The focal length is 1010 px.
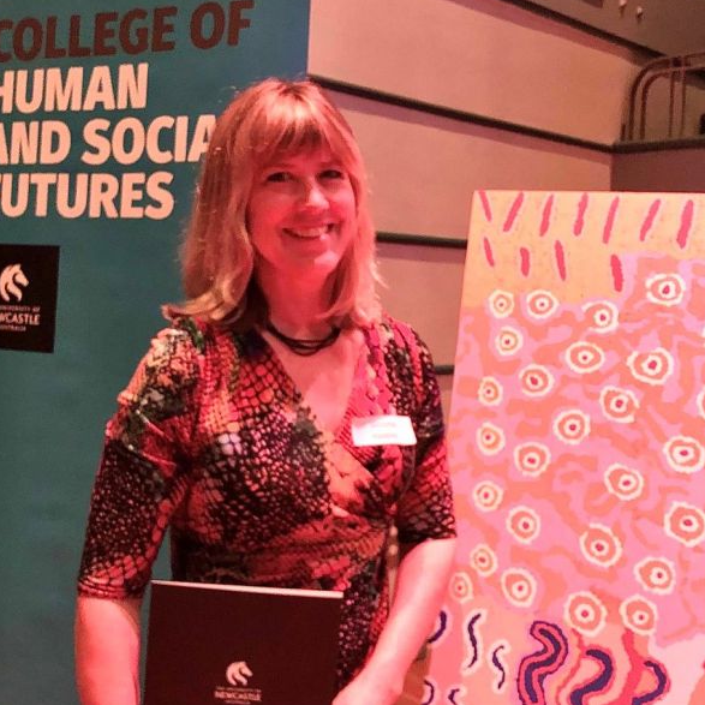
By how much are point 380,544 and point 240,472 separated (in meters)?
0.28

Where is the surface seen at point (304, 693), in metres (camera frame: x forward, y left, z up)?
(1.32, 0.06, -0.44)

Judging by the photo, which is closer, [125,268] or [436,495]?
[436,495]

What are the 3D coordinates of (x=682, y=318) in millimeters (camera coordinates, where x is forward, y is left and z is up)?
(1591, -519, 53)

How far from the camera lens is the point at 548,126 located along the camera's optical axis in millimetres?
2877

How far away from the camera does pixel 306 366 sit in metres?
1.49

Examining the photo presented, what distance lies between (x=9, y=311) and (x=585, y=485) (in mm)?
1613

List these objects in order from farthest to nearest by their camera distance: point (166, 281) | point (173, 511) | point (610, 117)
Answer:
point (610, 117)
point (166, 281)
point (173, 511)

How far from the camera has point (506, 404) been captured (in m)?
1.72

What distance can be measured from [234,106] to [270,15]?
879 mm

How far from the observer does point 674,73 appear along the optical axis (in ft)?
11.0

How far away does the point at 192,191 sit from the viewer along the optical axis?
92.0 inches

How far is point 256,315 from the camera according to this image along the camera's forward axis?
146cm

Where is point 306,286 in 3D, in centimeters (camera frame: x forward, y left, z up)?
(149, 7, 10)

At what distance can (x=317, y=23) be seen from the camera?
2202mm

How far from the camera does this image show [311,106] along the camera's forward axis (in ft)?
4.60

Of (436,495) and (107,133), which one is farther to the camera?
(107,133)

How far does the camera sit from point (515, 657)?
5.46 feet

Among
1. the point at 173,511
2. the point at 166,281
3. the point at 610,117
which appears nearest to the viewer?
the point at 173,511

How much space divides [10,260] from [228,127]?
1.39 meters

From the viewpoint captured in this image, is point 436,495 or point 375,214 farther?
point 375,214

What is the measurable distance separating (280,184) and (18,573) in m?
1.58

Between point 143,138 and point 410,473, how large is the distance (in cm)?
124
